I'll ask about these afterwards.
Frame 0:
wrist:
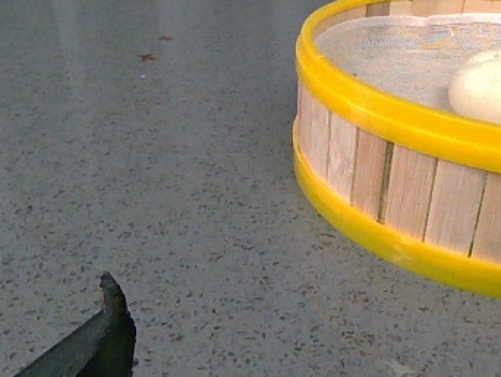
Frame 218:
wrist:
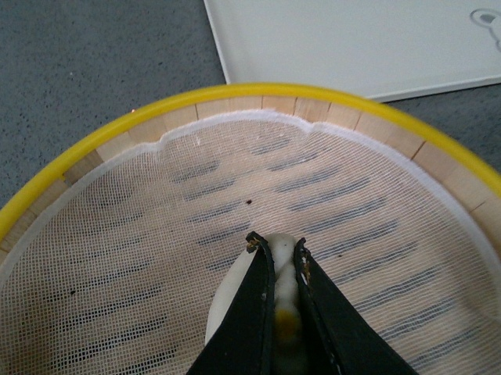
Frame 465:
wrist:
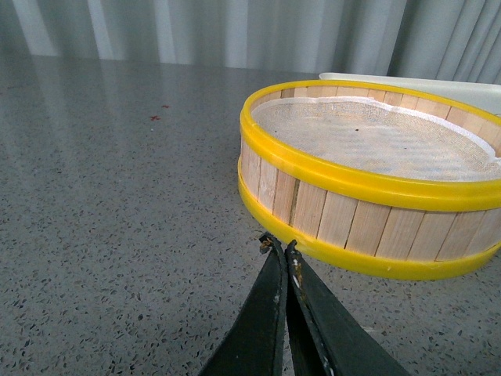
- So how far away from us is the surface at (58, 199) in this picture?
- 0.24 m.
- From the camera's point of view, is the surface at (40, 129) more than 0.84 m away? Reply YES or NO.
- NO.
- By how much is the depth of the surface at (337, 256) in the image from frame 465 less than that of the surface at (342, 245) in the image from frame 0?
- 0.05 m.
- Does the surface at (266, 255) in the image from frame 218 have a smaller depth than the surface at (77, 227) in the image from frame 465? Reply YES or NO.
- YES.
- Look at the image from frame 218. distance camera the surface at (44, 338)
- 0.12 m.
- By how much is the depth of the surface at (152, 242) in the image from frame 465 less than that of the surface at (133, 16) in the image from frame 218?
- 0.10 m.
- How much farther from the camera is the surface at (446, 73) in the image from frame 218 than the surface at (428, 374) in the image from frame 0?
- 0.08 m.
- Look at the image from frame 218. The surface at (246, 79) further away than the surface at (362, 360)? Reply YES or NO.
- YES.
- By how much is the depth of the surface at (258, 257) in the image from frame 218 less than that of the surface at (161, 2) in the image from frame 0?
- 0.51 m.
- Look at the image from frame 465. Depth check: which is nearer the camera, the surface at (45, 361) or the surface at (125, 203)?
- The surface at (45, 361).
